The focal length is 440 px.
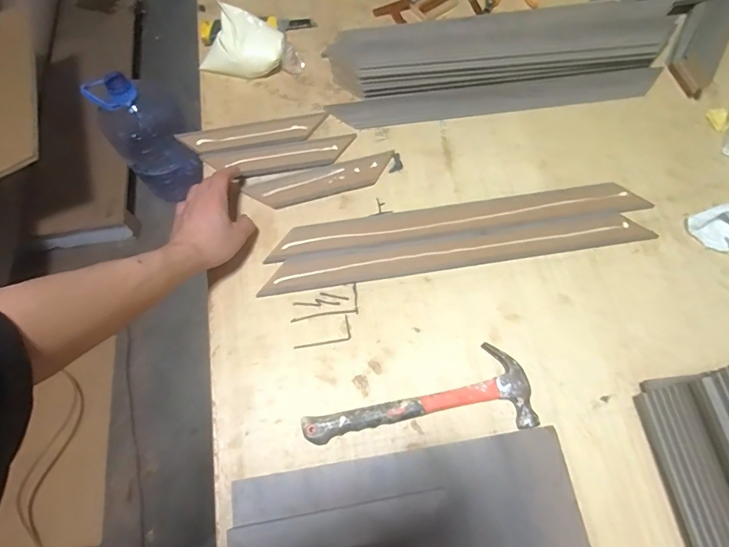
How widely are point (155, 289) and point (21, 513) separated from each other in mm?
1174

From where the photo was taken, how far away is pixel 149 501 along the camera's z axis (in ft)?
4.08

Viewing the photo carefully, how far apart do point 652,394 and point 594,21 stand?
0.57 meters

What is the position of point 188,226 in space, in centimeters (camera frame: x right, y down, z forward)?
(-20.9, -5.6, 52.6)

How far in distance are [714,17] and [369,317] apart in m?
0.73

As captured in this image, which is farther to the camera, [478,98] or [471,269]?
[478,98]

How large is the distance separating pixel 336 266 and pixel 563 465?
14.03 inches

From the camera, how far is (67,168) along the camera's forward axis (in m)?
1.41

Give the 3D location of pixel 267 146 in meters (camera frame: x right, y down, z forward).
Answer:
(-0.144, -0.188, 0.657)

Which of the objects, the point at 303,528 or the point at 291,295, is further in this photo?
the point at 291,295

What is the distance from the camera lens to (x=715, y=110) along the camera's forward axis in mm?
678

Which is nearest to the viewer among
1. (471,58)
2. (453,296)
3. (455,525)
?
(455,525)

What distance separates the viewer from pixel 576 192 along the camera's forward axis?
0.62 meters

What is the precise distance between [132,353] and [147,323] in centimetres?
10.1

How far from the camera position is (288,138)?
0.66m

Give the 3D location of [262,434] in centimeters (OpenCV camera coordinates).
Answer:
(-12.0, 18.9, 51.9)

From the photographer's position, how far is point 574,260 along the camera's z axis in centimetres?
59.0

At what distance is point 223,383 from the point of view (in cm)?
54.0

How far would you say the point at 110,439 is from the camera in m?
1.28

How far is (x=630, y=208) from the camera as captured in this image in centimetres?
61.1

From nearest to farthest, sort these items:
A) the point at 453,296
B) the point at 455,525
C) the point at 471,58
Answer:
the point at 455,525 < the point at 453,296 < the point at 471,58

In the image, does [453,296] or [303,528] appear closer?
[303,528]

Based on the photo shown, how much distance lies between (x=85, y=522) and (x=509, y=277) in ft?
4.30
